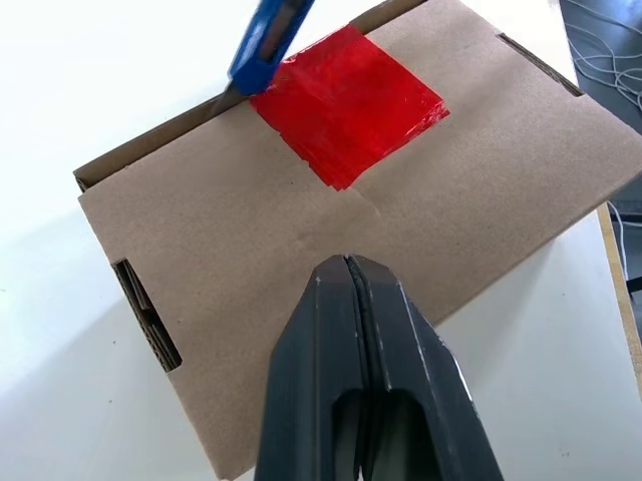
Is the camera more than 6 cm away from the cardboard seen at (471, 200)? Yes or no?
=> yes
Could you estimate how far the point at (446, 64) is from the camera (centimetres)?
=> approximately 13.5 cm
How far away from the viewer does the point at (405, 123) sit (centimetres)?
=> approximately 12.5 cm
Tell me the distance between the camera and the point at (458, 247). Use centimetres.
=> approximately 10.6 cm
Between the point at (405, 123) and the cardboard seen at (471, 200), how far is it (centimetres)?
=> approximately 3.4 cm
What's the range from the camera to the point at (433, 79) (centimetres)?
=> approximately 13.2 cm
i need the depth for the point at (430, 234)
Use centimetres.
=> approximately 10.7 cm
